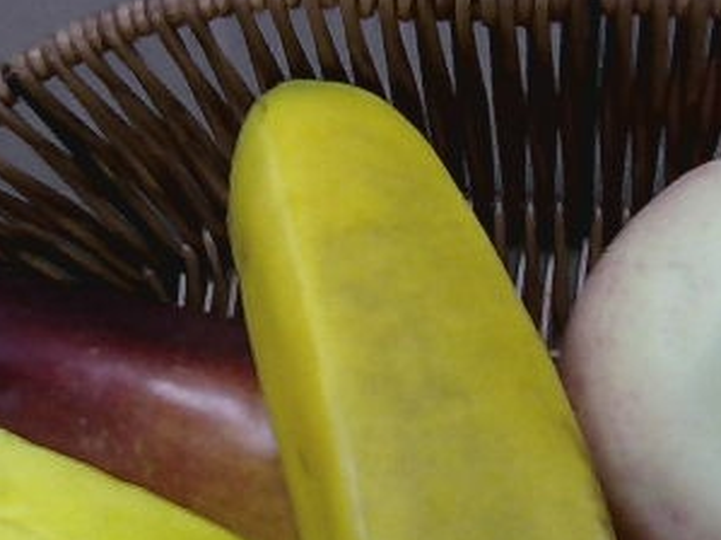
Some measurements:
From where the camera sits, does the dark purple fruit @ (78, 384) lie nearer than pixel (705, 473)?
No.

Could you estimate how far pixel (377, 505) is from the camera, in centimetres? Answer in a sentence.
The estimated depth of pixel (377, 505) from the camera is 14.0 cm.

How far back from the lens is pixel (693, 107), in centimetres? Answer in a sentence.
Pixel (693, 107) appears at a camera distance of 19.6 cm.

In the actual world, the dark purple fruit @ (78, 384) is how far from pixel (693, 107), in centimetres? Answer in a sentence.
distance from the dark purple fruit @ (78, 384) to pixel (693, 107) is roughly 11.6 cm

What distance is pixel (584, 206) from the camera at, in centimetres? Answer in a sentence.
The estimated depth of pixel (584, 206) from the camera is 21.7 cm.

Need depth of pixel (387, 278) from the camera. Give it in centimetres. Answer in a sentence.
In camera coordinates, pixel (387, 278) has a depth of 15.9 cm.

